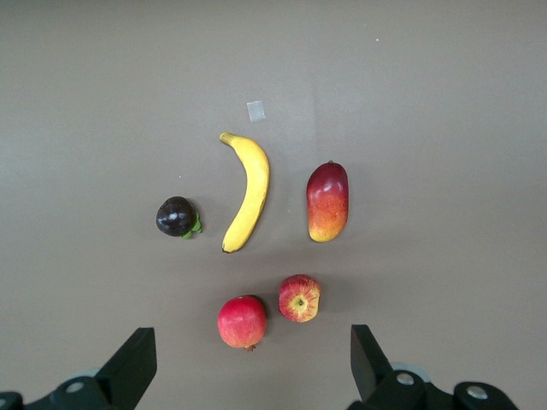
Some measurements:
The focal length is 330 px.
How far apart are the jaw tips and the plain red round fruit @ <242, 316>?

0.356 m

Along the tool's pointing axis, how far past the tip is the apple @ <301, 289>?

0.322 m

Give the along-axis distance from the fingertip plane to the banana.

0.354 m

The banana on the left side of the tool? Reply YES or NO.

YES

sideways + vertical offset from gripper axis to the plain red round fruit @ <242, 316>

left 0.042 m, then down 0.131 m

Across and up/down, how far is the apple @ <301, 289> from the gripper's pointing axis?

right 0.047 m, then down 0.087 m

